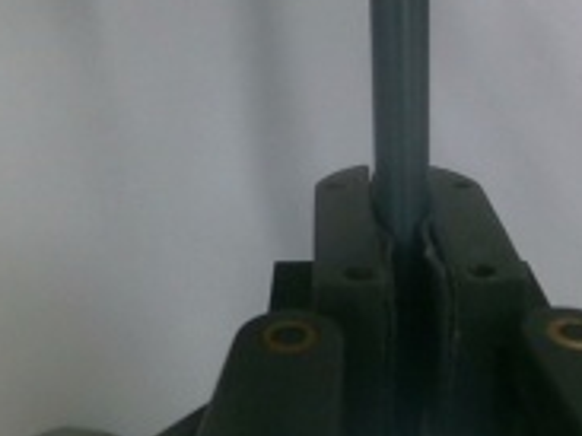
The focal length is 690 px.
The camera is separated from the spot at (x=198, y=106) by 6.3 in.
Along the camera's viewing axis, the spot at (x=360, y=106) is 6.2 in out.
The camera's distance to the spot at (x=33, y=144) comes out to 6.2 in.
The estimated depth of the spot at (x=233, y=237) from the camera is 5.9 in.
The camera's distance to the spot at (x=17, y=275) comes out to 5.9 in.
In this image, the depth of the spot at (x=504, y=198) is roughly 5.8 in.
